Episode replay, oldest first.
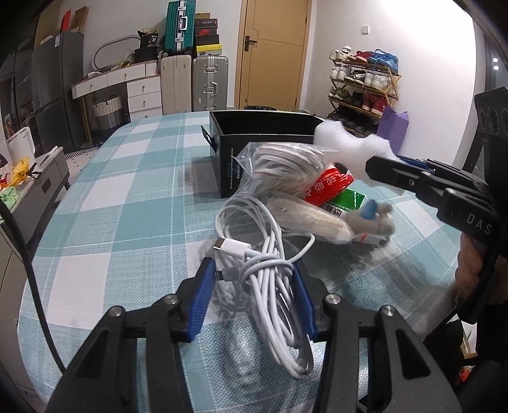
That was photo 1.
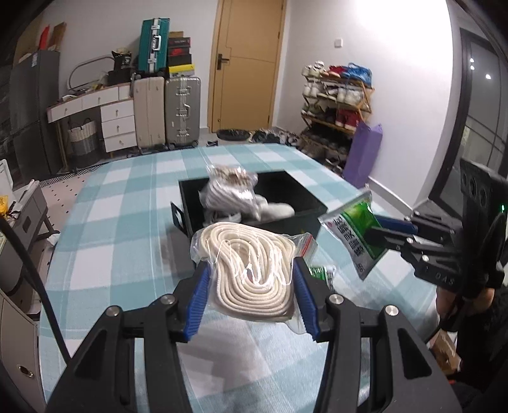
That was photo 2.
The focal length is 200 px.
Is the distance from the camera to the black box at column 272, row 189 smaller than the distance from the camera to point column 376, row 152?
yes
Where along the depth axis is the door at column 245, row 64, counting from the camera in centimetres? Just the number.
194.1
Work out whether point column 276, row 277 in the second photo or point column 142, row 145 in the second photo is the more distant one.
point column 142, row 145 in the second photo
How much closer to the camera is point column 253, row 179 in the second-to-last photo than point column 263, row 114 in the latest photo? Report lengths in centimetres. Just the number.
237.9
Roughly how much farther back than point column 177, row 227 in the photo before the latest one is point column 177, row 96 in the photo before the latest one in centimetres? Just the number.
134.9
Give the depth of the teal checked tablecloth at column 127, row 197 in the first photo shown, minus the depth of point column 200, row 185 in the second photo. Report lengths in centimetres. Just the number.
-6.9
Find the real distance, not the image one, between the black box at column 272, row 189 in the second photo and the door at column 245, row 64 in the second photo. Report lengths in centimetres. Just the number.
242.3
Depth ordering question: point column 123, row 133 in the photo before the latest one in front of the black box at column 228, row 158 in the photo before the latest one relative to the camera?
no
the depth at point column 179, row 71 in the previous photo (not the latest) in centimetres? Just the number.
136.7
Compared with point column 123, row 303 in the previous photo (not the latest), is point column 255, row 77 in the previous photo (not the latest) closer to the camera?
no
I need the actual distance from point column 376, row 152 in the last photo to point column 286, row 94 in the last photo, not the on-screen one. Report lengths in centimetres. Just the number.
155.0
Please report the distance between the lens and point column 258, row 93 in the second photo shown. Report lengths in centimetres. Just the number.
227.4
